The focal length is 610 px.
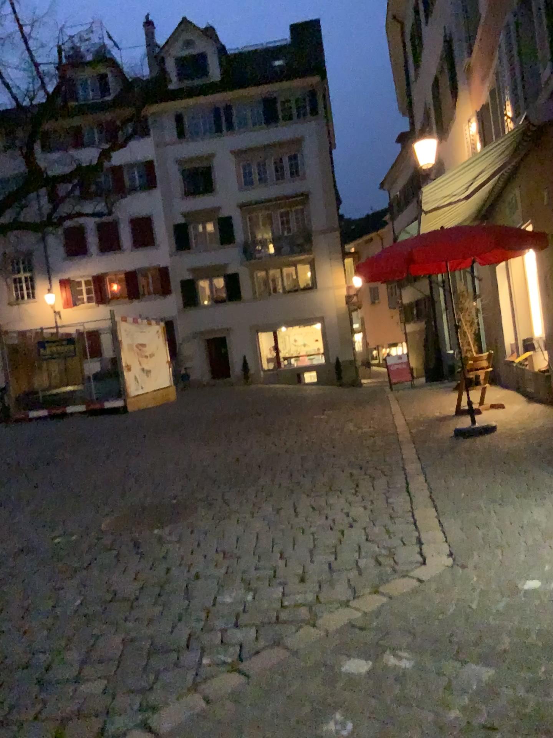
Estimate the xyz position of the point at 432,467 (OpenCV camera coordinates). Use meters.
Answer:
(1.24, 0.84, 4.84)

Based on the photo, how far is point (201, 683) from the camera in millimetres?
2348

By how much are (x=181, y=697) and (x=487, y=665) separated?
1.11m

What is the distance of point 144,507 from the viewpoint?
4883 mm

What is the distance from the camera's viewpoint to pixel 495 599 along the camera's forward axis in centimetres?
261

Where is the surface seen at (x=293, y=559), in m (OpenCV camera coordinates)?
(0.10, 1.12, 3.45)

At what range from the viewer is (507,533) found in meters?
3.33

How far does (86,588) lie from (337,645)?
1.63 meters

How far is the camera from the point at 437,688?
206cm

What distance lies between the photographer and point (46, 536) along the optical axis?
14.4 ft

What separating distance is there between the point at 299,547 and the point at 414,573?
2.68 ft

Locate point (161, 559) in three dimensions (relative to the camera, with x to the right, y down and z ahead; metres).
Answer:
(-0.69, 1.21, 3.72)

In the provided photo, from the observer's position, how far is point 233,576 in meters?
3.32

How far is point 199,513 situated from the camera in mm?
4602

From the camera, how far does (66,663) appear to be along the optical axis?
8.66ft
